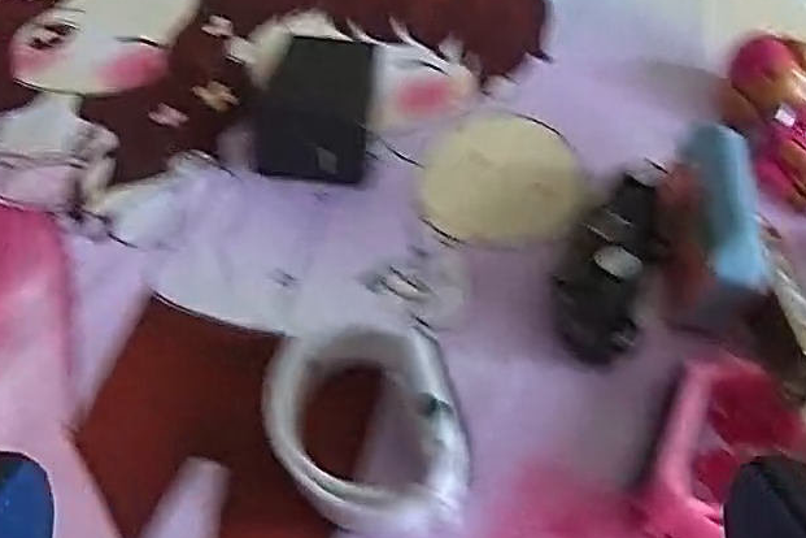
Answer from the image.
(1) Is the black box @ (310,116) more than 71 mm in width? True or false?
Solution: False.
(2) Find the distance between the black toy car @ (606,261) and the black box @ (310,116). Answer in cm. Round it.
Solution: My estimate is 11 cm.
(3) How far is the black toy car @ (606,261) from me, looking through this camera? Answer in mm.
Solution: It's roughly 226 mm from the lens.
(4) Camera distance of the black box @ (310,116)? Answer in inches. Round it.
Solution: 11 in.
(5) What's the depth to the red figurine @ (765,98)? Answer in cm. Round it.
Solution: Close to 30 cm.
